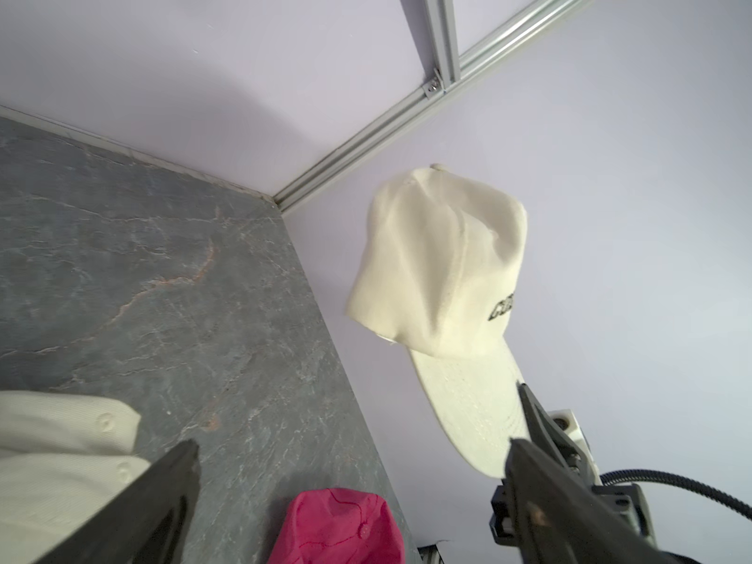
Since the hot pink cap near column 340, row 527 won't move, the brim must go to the left in the image to meet it.
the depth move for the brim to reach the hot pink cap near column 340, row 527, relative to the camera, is farther
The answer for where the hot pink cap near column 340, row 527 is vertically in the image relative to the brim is down.
